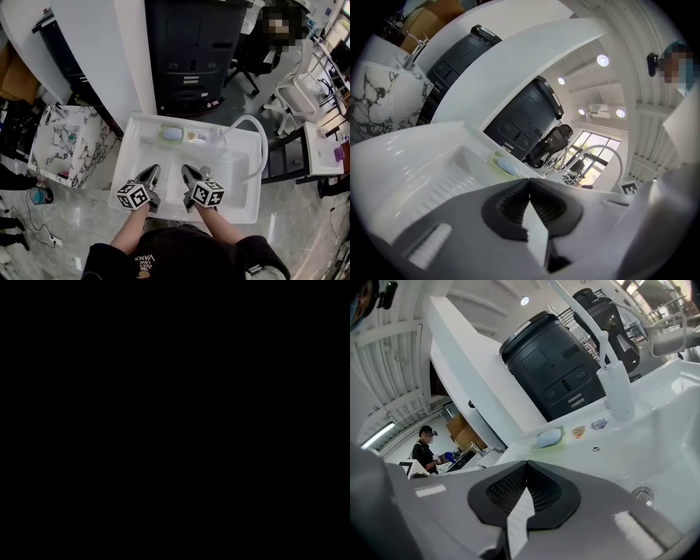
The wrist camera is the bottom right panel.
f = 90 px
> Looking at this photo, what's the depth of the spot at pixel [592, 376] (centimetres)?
46.5 centimetres
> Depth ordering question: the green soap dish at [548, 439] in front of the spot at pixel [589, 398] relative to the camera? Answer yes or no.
yes
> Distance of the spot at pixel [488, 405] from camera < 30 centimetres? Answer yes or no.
no
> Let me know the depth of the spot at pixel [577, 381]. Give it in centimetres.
50.3 centimetres
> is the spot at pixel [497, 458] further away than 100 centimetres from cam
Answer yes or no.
no
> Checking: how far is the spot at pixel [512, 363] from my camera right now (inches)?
23.2 inches
